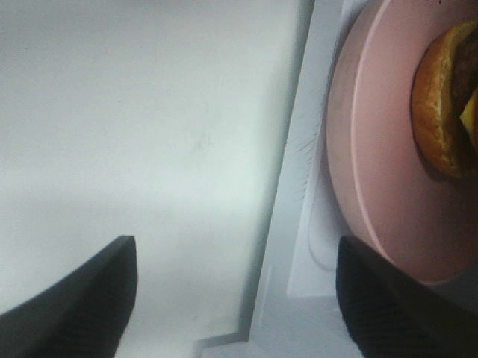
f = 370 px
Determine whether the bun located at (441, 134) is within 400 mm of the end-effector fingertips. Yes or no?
yes
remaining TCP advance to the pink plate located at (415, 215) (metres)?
0.142 m
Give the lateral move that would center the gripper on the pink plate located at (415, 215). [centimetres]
13.3 cm right
